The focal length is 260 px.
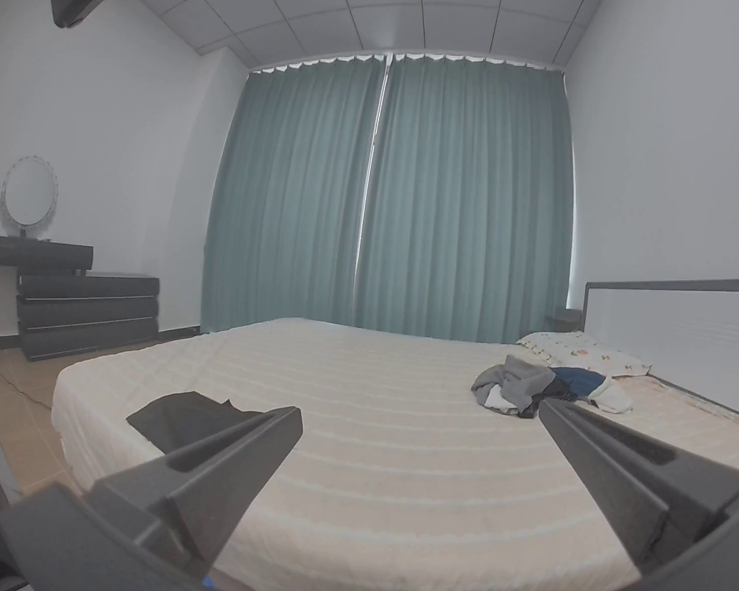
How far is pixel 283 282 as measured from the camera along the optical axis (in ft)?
7.42

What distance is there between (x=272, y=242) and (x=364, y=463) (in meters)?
2.15

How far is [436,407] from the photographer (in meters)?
0.69

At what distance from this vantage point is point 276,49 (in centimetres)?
197.3

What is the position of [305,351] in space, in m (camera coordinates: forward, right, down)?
(1.105, -0.271, 0.237)

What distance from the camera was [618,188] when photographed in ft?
3.39

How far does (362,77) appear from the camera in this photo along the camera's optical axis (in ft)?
6.54

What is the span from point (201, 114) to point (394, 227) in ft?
7.13

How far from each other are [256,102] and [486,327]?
10.280 feet

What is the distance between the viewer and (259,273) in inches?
91.40

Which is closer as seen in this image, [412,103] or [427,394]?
[427,394]

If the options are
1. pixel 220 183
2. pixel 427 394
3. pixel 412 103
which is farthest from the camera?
pixel 220 183

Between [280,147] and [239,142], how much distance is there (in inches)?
22.02

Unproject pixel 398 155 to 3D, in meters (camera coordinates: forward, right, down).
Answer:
(1.942, 0.210, -1.125)

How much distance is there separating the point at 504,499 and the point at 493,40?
2.86 meters

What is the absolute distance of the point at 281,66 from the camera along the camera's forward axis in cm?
221.5

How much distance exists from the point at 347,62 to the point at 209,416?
2.94m

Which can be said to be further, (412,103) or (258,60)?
(258,60)

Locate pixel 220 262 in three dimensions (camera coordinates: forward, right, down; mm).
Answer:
(2434, -1466, -296)

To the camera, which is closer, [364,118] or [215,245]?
[364,118]

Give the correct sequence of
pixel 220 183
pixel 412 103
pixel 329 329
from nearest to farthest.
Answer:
pixel 329 329 < pixel 412 103 < pixel 220 183

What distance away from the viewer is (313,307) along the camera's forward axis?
7.201 feet

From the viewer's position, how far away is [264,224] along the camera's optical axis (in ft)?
7.50
